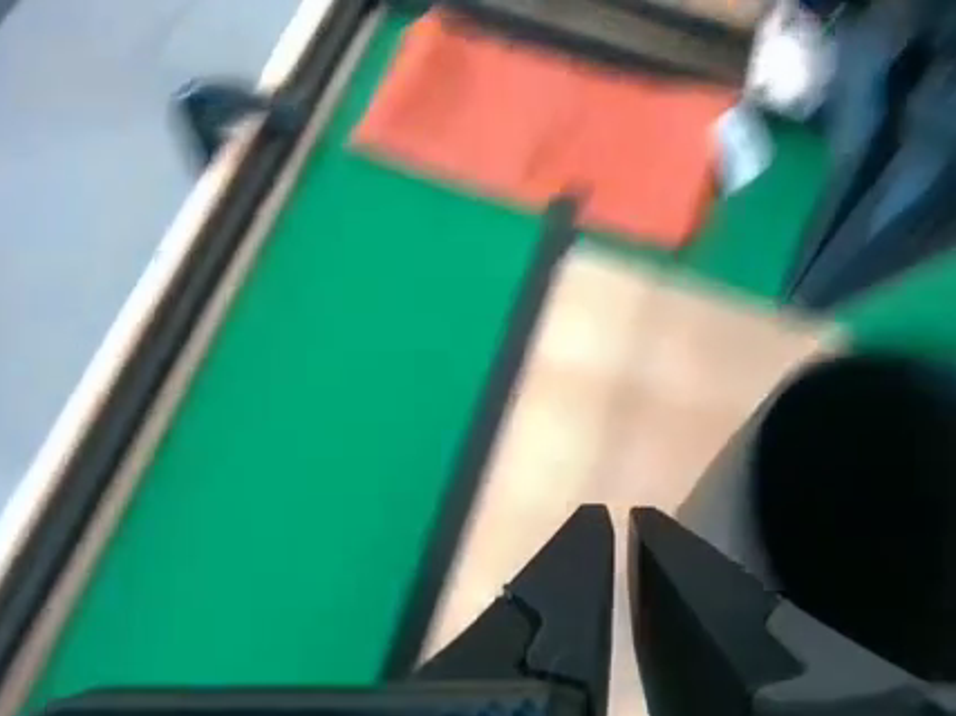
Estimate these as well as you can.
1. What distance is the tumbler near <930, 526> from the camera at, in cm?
16.0 centimetres
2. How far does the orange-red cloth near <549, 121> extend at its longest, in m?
0.230 metres
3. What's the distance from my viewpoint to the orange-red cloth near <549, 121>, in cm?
49.3 centimetres
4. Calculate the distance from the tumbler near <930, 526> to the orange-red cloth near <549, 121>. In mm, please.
410 millimetres
